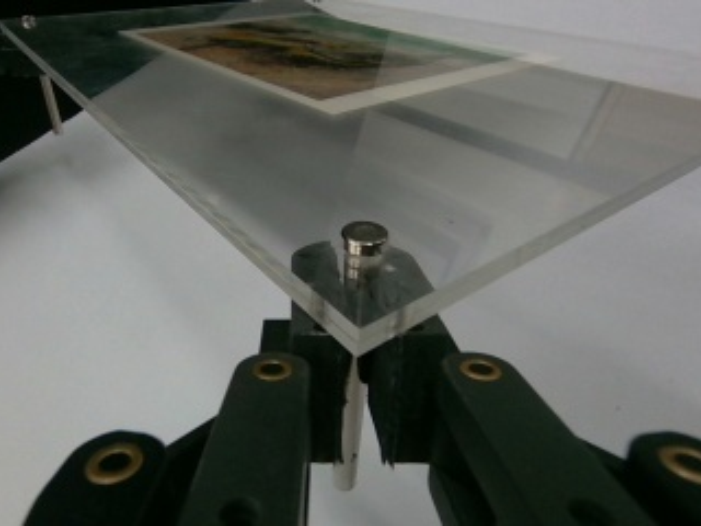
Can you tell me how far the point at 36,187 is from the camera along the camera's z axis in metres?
0.31

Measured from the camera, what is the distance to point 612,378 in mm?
147

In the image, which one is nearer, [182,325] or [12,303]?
[182,325]

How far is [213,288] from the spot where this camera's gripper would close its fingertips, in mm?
109

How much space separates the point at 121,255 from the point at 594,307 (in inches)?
8.35

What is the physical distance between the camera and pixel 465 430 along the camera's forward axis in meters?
0.07

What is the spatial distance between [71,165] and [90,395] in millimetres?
209

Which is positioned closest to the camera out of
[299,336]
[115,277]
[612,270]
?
[299,336]

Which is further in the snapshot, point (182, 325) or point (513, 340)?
point (182, 325)

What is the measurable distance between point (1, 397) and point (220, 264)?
110mm

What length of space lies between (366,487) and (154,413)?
83 millimetres

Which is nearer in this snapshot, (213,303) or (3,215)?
(213,303)

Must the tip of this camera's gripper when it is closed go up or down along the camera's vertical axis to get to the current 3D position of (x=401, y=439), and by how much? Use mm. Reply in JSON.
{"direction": "down", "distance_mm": 21}

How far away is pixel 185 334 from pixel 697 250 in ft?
0.63

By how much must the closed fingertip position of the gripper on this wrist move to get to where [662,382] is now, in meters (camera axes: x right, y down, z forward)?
(0.090, 0.026, 0.031)

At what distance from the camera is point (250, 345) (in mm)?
180

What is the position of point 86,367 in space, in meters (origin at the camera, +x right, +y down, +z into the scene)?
(-0.112, 0.044, 0.191)

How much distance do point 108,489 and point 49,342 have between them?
19.1cm

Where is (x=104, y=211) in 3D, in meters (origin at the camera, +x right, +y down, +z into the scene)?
(-0.146, -0.031, 0.268)

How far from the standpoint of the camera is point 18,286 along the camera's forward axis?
239 millimetres

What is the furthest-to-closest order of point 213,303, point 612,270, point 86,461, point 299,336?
1. point 213,303
2. point 612,270
3. point 299,336
4. point 86,461

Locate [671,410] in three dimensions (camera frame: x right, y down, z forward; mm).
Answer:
(87, 41, 138)

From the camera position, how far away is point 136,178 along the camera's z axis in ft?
0.93

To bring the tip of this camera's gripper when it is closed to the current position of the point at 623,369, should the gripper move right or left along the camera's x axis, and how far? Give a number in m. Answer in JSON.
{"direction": "right", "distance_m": 0.082}

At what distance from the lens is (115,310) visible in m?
0.21

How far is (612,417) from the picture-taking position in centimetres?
14.0

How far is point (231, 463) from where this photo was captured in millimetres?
53
